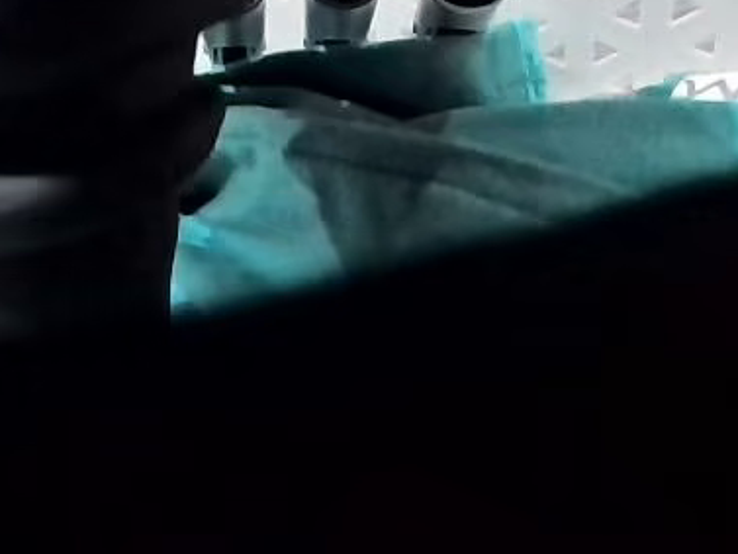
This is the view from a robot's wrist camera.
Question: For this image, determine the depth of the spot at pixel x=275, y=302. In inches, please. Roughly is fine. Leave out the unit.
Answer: 3

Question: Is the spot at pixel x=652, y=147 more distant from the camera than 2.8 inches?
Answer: yes

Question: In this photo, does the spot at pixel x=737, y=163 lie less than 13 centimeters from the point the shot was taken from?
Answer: yes

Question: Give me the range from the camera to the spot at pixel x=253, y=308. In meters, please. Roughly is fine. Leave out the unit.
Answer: 0.08

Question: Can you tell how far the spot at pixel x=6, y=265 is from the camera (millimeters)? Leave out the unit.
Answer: 48

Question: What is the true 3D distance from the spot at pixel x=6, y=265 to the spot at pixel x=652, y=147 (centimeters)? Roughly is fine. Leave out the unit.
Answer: 9

